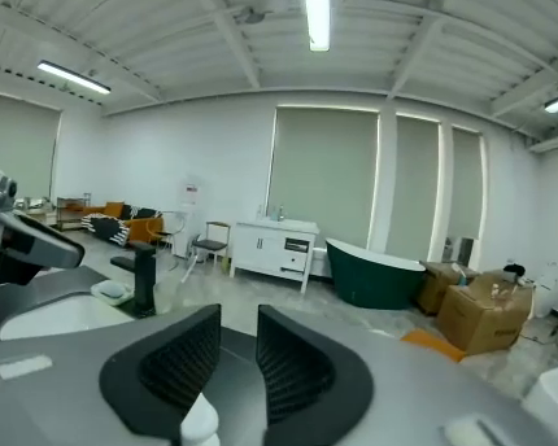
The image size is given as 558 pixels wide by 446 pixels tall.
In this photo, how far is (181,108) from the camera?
2.783 meters

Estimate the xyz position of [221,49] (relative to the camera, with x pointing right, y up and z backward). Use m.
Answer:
(-0.585, 2.010, -1.736)

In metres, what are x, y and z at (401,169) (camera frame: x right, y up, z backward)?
(1.661, 0.687, -2.464)

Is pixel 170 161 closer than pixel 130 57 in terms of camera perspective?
No

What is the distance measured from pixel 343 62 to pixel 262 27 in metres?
1.038

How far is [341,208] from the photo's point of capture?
8.783 feet

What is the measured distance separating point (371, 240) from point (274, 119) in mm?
2120

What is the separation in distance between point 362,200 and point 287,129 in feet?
4.722

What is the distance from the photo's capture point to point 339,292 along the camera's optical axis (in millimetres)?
2269

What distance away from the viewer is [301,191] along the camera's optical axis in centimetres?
273.7

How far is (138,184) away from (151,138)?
36.11 inches

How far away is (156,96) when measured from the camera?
2495 mm

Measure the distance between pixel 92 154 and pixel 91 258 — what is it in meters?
2.668

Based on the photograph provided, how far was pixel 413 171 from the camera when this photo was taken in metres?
2.444

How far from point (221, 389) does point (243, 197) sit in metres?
2.616

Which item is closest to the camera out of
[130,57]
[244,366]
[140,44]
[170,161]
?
[244,366]

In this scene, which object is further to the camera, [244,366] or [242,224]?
[242,224]

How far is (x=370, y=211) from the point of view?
2.626m

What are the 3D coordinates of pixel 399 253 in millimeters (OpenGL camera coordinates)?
(1637, -421, -2569)

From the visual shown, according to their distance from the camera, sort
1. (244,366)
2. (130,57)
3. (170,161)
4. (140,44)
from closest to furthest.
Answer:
(244,366)
(140,44)
(130,57)
(170,161)

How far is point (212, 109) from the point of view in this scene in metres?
2.720

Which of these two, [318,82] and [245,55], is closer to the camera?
[245,55]

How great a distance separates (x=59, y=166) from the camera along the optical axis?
7.370 ft
